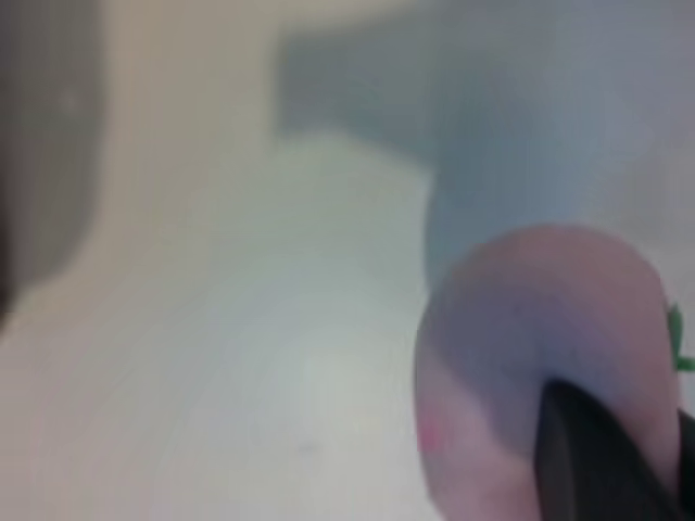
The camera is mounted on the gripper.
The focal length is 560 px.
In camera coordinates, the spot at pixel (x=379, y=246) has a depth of 13.8 centimetres.
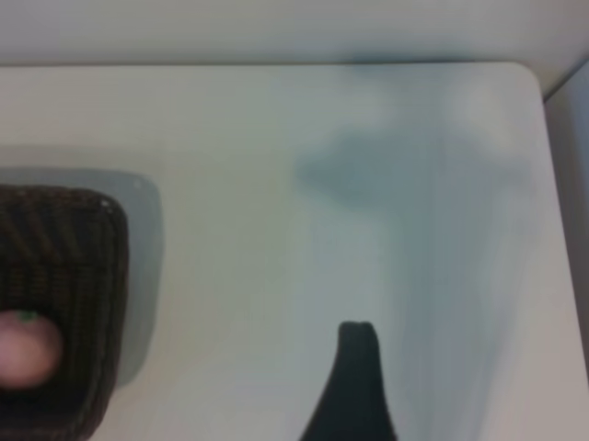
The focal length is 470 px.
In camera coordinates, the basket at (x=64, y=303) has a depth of 45.8 centimetres.
